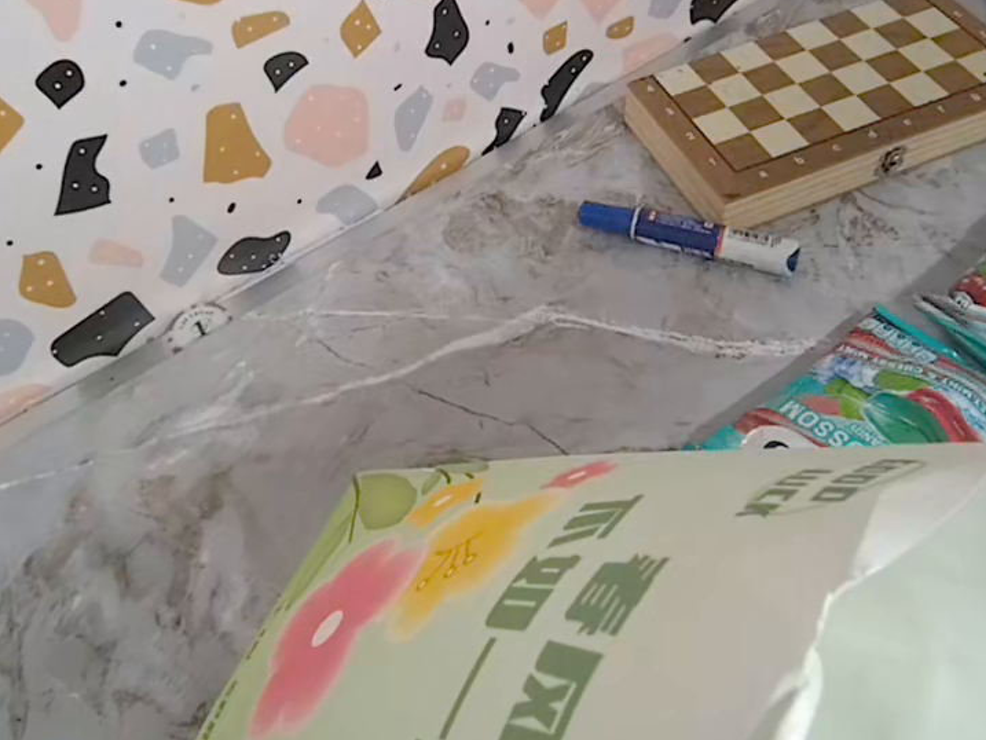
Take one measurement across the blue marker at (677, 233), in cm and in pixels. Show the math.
True size ~ 12.9 cm
Opposite edges: (580, 211), (798, 261)
Apparent size = sqrt((798 - 580)**2 + (261 - 211)**2) = 224 px
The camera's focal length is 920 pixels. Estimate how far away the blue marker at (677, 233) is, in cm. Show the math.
Depth = focal length * true size / apparent size = 920 * 12.9 / 224 = 53.0 cm
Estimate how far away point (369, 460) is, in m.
0.481
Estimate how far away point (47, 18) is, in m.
0.425
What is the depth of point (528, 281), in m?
0.549
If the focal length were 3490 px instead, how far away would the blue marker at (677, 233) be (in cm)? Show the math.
Depth = focal length * true size / apparent size = 3490 * 12.9 / 224 = 201.0 cm
